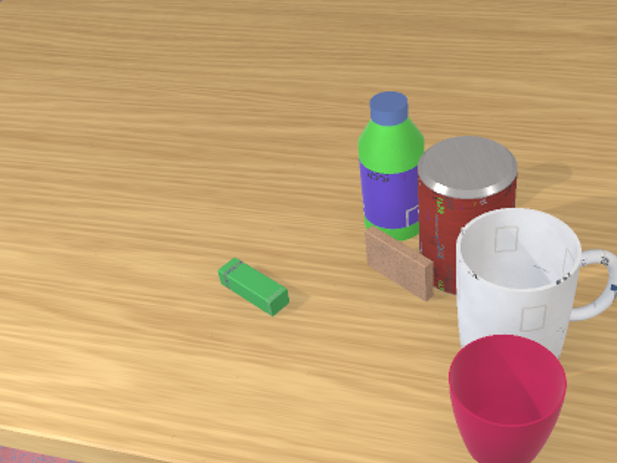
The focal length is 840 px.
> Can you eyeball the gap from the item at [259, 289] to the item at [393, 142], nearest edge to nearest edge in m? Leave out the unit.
0.103
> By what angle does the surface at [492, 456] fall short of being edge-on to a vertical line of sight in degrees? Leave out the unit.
12
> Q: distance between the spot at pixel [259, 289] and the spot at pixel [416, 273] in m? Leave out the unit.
0.128
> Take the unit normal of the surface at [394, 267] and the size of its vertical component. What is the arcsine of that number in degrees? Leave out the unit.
0
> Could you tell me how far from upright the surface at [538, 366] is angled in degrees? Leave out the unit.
6
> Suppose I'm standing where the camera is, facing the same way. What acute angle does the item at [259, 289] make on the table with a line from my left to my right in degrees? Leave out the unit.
43
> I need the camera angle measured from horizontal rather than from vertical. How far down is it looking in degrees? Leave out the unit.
42
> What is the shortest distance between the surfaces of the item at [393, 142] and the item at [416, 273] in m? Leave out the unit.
0.025
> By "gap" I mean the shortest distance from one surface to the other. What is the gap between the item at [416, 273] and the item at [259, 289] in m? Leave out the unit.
0.075
